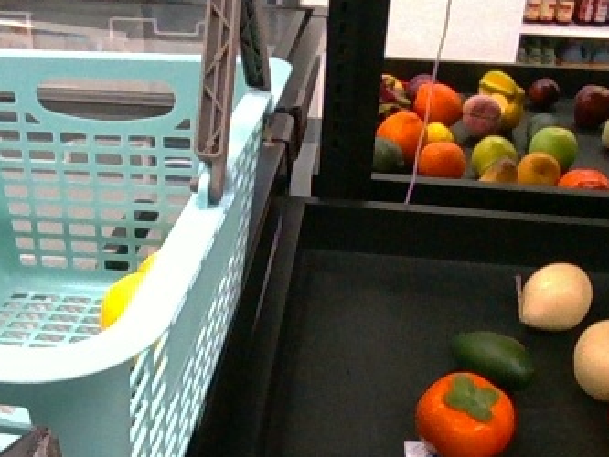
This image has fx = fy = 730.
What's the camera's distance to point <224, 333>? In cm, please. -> 49.7
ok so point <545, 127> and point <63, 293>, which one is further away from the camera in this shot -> point <545, 127>
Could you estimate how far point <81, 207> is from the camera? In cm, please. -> 57.6
